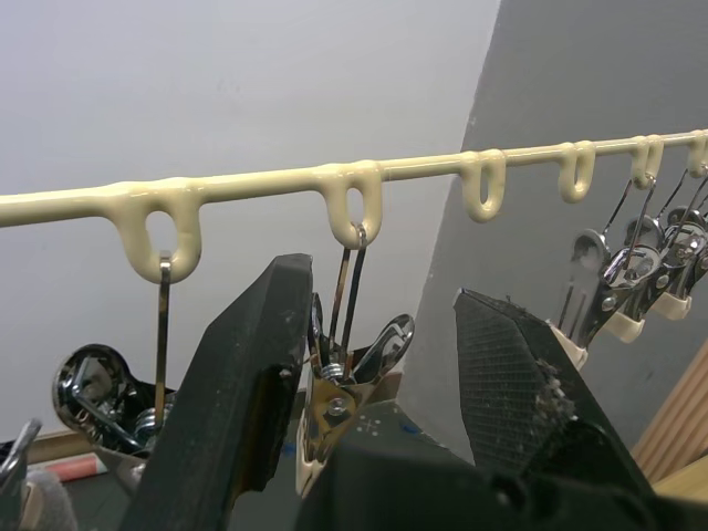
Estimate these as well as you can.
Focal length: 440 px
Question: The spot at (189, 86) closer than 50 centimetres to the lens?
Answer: nope

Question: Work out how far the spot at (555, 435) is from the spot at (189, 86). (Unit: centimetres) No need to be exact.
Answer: roughly 76 centimetres

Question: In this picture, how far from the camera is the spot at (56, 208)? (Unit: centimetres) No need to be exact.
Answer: roughly 9 centimetres

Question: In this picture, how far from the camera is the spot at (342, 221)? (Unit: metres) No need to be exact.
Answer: roughly 0.12 metres

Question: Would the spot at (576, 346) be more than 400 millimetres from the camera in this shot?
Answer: nope

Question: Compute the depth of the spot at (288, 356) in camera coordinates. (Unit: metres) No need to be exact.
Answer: roughly 0.07 metres

